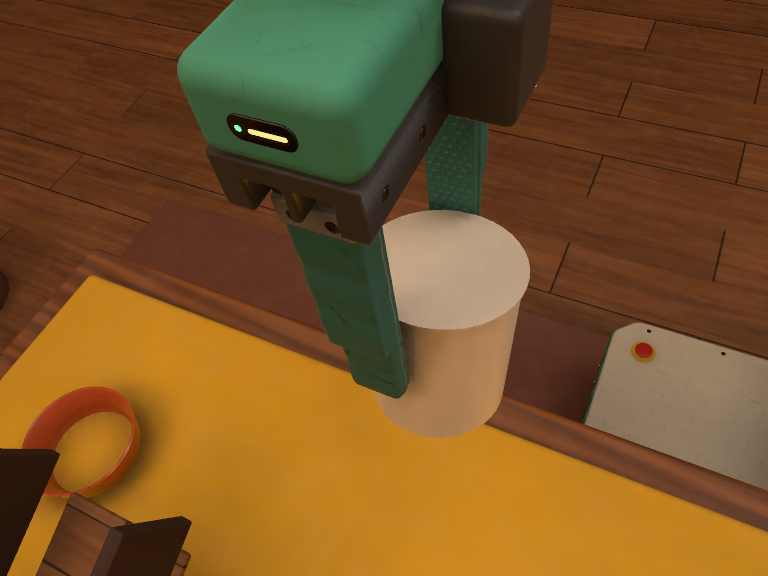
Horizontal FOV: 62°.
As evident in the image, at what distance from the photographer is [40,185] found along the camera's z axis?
7.004 feet

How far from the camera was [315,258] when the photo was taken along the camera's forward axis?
0.665 feet

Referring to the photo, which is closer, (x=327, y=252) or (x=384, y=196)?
(x=384, y=196)

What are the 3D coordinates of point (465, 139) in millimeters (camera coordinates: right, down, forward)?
(34, -62, 269)

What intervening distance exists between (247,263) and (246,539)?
4.112 ft

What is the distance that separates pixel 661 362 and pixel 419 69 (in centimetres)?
127.1

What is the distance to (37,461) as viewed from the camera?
52.3 centimetres

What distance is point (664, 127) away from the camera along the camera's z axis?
6.457 feet

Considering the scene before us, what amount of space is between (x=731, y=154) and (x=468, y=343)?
1929 mm

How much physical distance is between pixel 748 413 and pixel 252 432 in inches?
38.36

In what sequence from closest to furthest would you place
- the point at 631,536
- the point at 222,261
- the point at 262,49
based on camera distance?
the point at 262,49, the point at 631,536, the point at 222,261

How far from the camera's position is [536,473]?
650 millimetres

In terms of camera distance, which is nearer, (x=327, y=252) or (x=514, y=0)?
(x=514, y=0)

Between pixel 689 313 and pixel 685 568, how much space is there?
1.132m

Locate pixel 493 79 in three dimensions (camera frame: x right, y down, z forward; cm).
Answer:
(2.9, -5.5, 16.9)

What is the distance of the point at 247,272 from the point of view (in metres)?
1.810

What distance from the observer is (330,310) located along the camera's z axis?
0.229 meters

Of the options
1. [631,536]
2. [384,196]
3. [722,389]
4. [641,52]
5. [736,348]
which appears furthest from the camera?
[641,52]

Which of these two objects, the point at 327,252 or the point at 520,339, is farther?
the point at 520,339

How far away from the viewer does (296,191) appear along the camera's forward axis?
162 millimetres

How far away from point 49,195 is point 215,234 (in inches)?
25.34

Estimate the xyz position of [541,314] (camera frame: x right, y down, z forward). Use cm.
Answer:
(40.3, 6.8, 163.7)

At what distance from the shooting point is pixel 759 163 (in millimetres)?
1843
